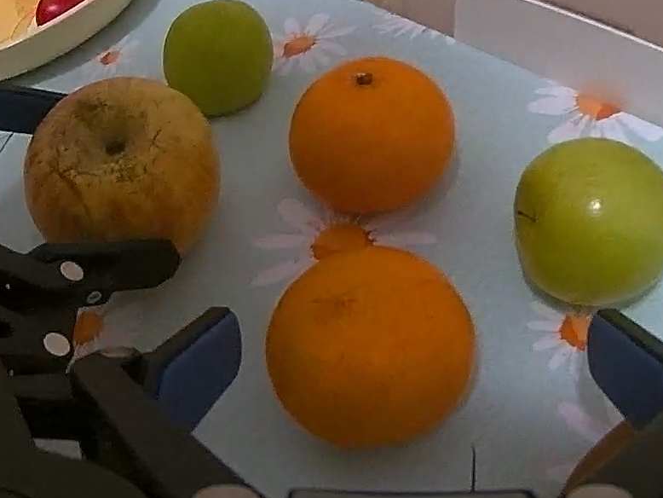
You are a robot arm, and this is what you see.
**I'd like to know the width of the orange @ [371, 337]. (in mm) Format: JSON**
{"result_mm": 57}

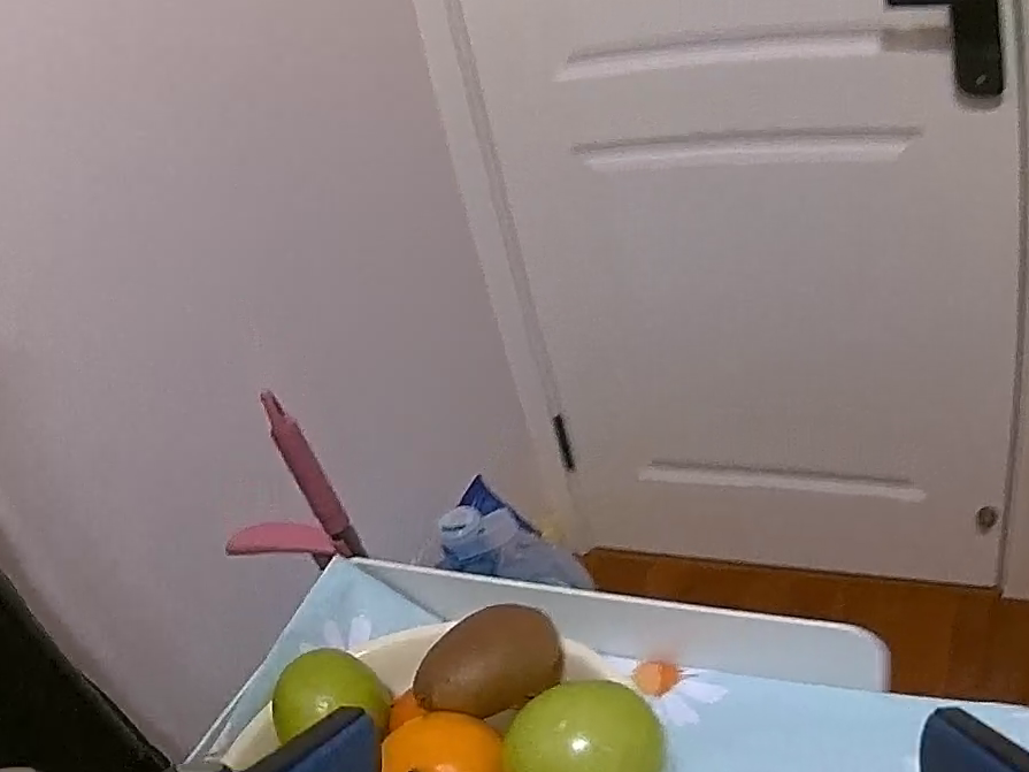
**I'd like to know the width of the brown kiwi @ [503, 656]. (in mm) Format: JSON**
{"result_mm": 40}

